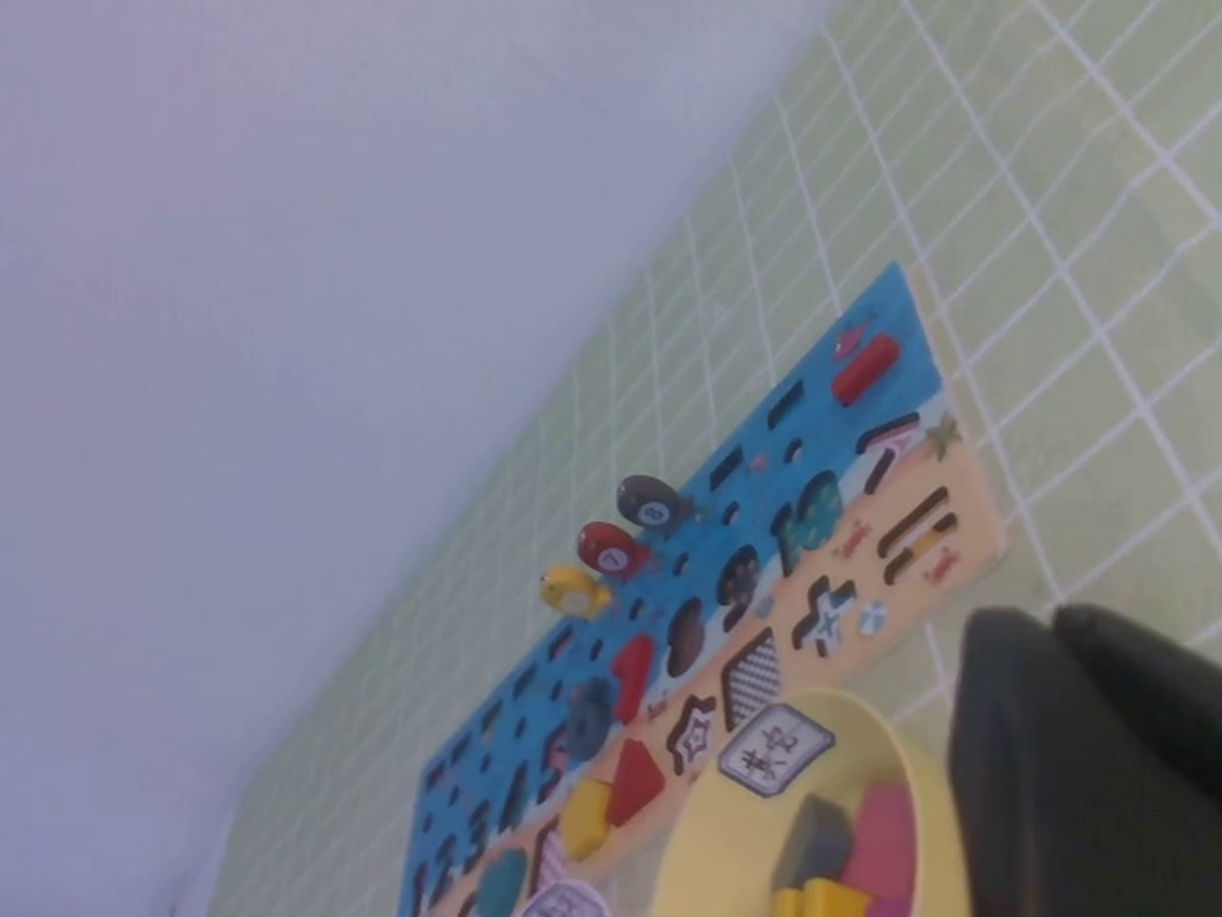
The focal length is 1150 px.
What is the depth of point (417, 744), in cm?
79.8
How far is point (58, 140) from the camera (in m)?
0.774
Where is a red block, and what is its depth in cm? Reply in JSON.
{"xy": [638, 782], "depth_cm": 50.2}
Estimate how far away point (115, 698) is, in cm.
104.5
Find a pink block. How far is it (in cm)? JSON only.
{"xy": [881, 868], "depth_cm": 33.5}
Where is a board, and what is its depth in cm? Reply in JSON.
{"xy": [842, 516], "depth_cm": 45.3}
